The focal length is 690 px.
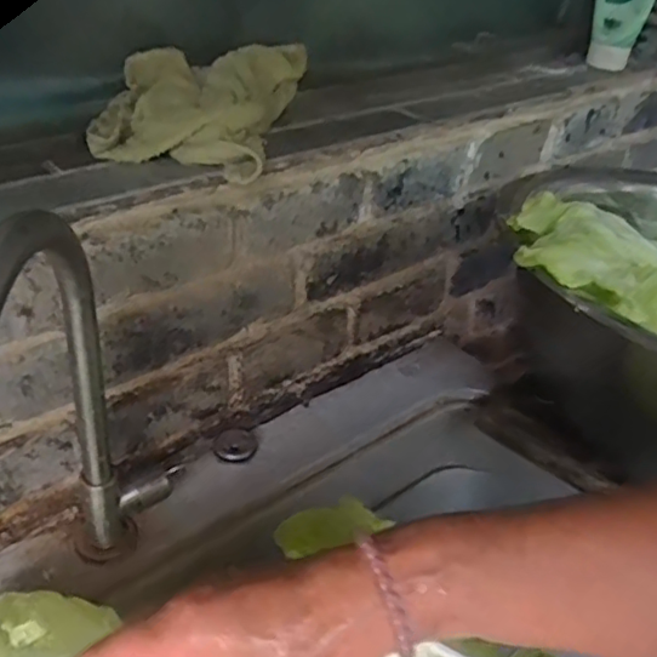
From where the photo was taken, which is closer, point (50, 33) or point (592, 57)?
point (592, 57)

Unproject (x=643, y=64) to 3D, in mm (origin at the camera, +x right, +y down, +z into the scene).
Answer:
(343, -288, 754)

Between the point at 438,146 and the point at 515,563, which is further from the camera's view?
the point at 438,146

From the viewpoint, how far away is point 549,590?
0.258 meters

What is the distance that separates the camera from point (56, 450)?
48.1 cm

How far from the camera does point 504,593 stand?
0.257 metres

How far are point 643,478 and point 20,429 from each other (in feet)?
1.549

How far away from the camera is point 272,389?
0.616 meters

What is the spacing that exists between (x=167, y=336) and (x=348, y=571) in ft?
0.919

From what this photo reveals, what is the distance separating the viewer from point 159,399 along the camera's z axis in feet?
1.701

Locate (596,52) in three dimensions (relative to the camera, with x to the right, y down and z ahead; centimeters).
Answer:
(28.5, -29.3, 73.3)

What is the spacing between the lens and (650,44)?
74.2cm

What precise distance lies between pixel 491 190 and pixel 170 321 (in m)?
0.355

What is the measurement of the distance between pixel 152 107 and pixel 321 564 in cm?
34.4

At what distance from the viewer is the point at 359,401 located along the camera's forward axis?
2.105 ft

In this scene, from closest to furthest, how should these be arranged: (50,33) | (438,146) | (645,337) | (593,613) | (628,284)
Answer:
(593,613) → (645,337) → (628,284) → (438,146) → (50,33)

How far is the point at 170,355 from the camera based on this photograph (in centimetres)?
51.0

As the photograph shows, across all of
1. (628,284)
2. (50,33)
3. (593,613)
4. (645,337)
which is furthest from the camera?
(50,33)

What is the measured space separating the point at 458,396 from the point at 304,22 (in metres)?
1.227

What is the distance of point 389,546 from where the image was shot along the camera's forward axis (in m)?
0.266

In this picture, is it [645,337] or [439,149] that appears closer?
[645,337]

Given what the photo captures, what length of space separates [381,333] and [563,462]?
8.01 inches

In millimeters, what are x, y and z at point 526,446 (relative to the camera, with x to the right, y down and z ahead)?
(168, 100, 586)
